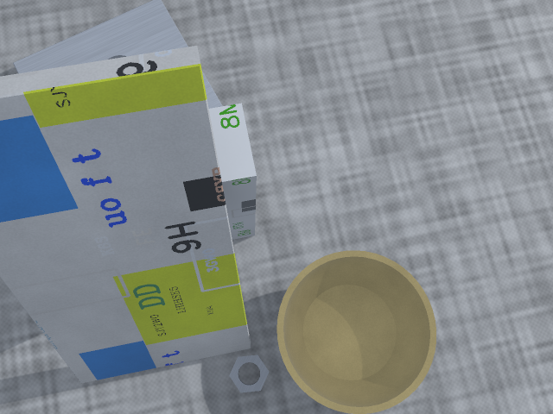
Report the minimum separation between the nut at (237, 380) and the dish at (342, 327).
around 1.5 cm
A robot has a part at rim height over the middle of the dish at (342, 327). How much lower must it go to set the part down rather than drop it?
around 2.4 cm
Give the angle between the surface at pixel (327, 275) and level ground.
around 60°
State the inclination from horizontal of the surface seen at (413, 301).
around 66°
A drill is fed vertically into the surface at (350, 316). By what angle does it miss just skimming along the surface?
around 90°
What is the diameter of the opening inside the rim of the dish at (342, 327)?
around 7.9 cm
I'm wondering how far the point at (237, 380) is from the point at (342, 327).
around 6.7 cm
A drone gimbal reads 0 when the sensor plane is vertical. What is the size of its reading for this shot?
around 75°
